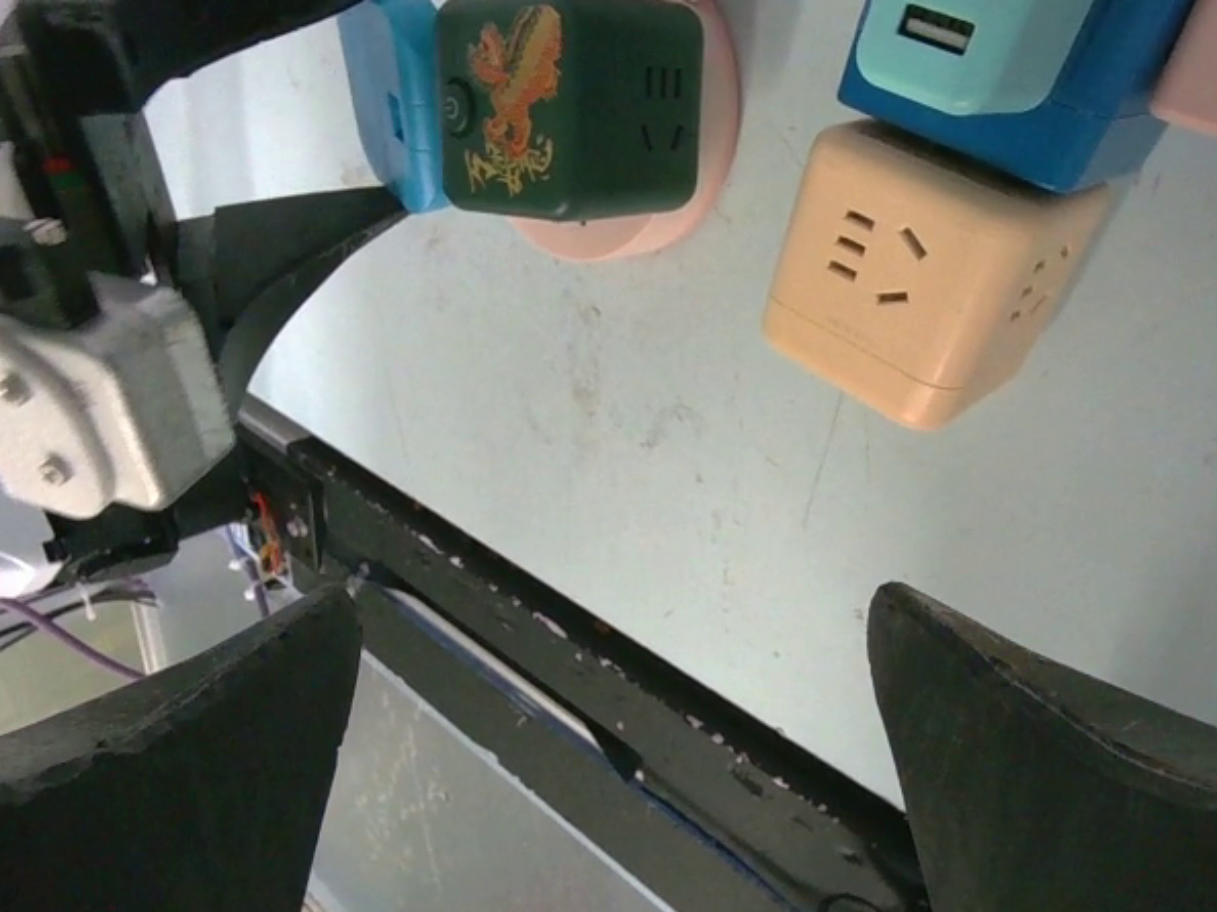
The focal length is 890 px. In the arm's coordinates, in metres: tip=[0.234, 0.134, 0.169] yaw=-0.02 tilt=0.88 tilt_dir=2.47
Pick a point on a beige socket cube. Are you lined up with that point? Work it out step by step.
Beige socket cube: pixel (935, 251)
Spot straight below the gripper: (1000, 395)
Error right in the picture ≈ 0.005 m (as if seen from straight overhead; perspective puts the point's pixel left of the landing spot)
Error up in the picture ≈ 0.048 m
Picture right, in the arm's axes = (cos(yaw), sin(yaw)) = (cos(-0.02), sin(-0.02)) = (1.000, -0.020)
Picture up, in the arm's axes = (-sin(yaw), cos(yaw)) = (0.020, 1.000)
Move = error right × picture right + error up × picture up = 0.005 × (1.000, -0.020) + 0.048 × (0.020, 1.000) = (0.006, 0.048) m
Goal = tip + move = (0.234, 0.134) + (0.006, 0.048) = (0.240, 0.182) m
Distance to move = √(0.006² + 0.048²) = 0.048 m
Lined up (within 0.02 m)? 0.048 ≥ 0.02, so no
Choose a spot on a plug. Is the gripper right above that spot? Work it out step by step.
Plug: pixel (966, 56)
Spot straight below the gripper: (1000, 395)
Error right in the picture ≈ 0.023 m (as if seen from straight overhead; perspective puts the point's pixel left of the landing spot)
Error up in the picture ≈ 0.084 m
Picture right, in the arm's axes = (cos(yaw), sin(yaw)) = (cos(-0.02), sin(-0.02)) = (1.000, -0.020)
Picture up, in the arm's axes = (-sin(yaw), cos(yaw)) = (0.020, 1.000)
Move = error right × picture right + error up × picture up = 0.023 × (1.000, -0.020) + 0.084 × (0.020, 1.000) = (0.025, 0.084) m
Goal = tip + move = (0.234, 0.134) + (0.025, 0.084) = (0.259, 0.218) m
Distance to move = √(0.025² + 0.084²) = 0.088 m
Lined up (within 0.02 m)? 0.088 ≥ 0.02, so no
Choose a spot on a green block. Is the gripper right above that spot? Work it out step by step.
Green block: pixel (572, 72)
Spot straight below the gripper: (1000, 395)
Error right in the picture ≈ -0.084 m
Error up in the picture ≈ 0.087 m
Picture right, in the arm's axes = (cos(yaw), sin(yaw)) = (cos(-0.02), sin(-0.02)) = (1.000, -0.020)
Picture up, in the arm's axes = (-sin(yaw), cos(yaw)) = (0.020, 1.000)
Move = error right × picture right + error up × picture up = -0.084 × (1.000, -0.020) + 0.087 × (0.020, 1.000) = (-0.082, 0.089) m
Goal = tip + move = (0.234, 0.134) + (-0.082, 0.089) = (0.152, 0.223) m
Distance to move = √((-0.082)² + 0.089²) = 0.121 m
Lined up (within 0.02 m)? 0.121 ≥ 0.02, so no
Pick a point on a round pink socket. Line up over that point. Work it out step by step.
Round pink socket: pixel (597, 240)
Spot straight below the gripper: (1000, 395)
Error right in the picture ≈ -0.133 m
Error up in the picture ≈ 0.037 m
Picture right, in the arm's axes = (cos(yaw), sin(yaw)) = (cos(-0.02), sin(-0.02)) = (1.000, -0.020)
Picture up, in the arm's axes = (-sin(yaw), cos(yaw)) = (0.020, 1.000)
Move = error right × picture right + error up × picture up = -0.133 × (1.000, -0.020) + 0.037 × (0.020, 1.000) = (-0.132, 0.040) m
Goal = tip + move = (0.234, 0.134) + (-0.132, 0.040) = (0.102, 0.174) m
Distance to move = √((-0.132)² + 0.040²) = 0.138 m
Lined up before the move (within 0.02 m)? 0.138 ≥ 0.02, so no
